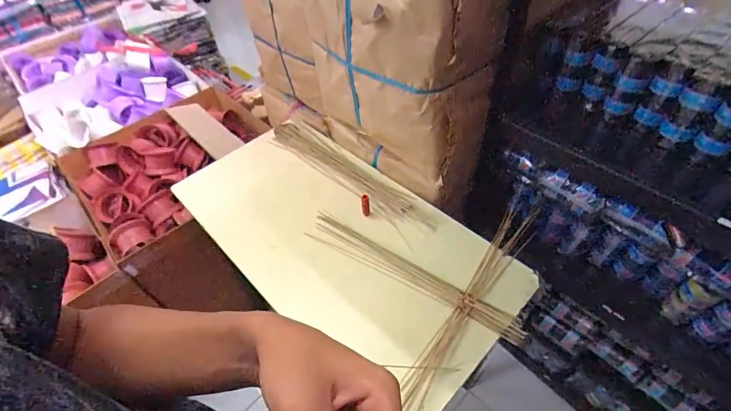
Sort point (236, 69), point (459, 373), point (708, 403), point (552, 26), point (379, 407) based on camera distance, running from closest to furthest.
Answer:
point (379, 407)
point (459, 373)
point (552, 26)
point (708, 403)
point (236, 69)

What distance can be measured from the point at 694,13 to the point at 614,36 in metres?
0.17

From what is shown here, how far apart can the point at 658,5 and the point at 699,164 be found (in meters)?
0.35

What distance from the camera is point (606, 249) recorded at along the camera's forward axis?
843mm

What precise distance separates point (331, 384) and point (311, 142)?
852 mm

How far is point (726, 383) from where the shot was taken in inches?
30.25

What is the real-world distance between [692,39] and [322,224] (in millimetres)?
771

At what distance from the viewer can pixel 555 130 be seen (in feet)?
2.62

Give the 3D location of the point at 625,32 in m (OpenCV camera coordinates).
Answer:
(0.483, -0.321, 0.678)

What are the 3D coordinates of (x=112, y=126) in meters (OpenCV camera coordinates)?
(-1.033, -0.324, 1.487)

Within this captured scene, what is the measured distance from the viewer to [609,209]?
2.395 ft

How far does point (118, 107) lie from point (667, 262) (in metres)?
1.90

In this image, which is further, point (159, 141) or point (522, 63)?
point (159, 141)

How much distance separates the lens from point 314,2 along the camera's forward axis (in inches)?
30.58

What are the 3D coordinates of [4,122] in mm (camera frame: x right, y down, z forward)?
(-1780, -408, 1799)

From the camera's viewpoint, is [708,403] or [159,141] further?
[159,141]

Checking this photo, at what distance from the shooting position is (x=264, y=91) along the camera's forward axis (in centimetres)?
126.4

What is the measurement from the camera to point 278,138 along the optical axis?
1.04m

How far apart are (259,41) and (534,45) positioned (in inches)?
32.73

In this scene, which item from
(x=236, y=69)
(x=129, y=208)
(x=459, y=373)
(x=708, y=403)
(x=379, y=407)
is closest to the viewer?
(x=379, y=407)

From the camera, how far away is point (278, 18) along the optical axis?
972 millimetres

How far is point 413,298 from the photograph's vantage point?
26.82 inches

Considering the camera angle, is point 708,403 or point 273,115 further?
point 273,115
